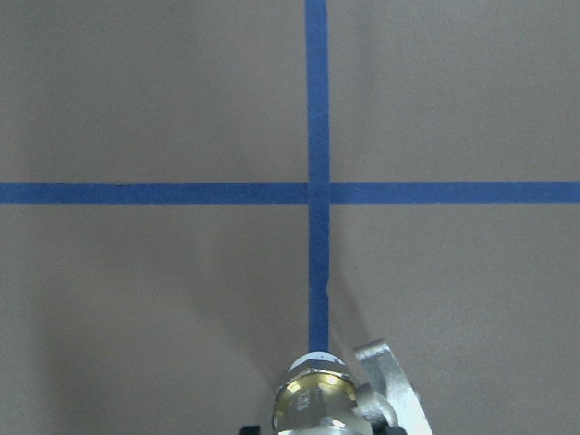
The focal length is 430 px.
> Could you estimate how far pixel [162, 183] is from the camera (centimeters)? Just the number.
20.5
> So is pixel [269, 38] further from the camera than 8 cm, would you say?
yes
> Could you estimate how far pixel [226, 384] is from the camera (centimeters)? Just the number.
21.5
> Give me the depth of pixel [524, 271]. (Unit: centimeters) Just the number.
20.2
> Tell me if pixel [67, 371] is beyond 13 cm from the camera.
yes
> In this picture, how far from the camera is pixel [158, 415] (centimeters)? Just the number.
21.8
> What distance is pixel [435, 128] from the camera at (centimeters)? Just the number.
19.7
> So how far is pixel [226, 384] from pixel [158, 415] (centimeters)? Just the number.
3.9
